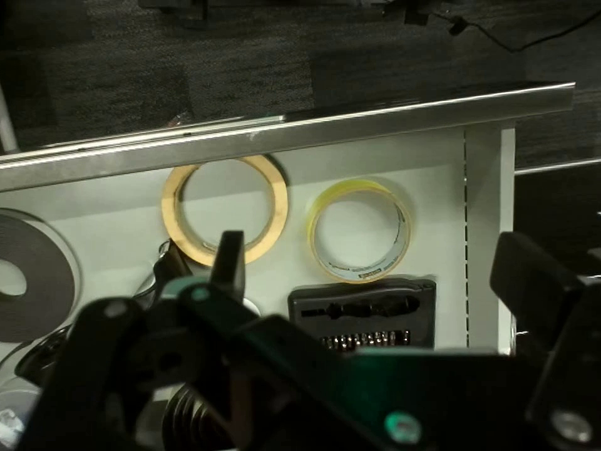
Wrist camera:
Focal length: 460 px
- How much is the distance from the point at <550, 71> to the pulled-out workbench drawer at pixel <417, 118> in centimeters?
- 102.1 cm
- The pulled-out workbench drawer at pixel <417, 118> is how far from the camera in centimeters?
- 31.1 cm
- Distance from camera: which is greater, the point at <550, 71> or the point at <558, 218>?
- the point at <550, 71>
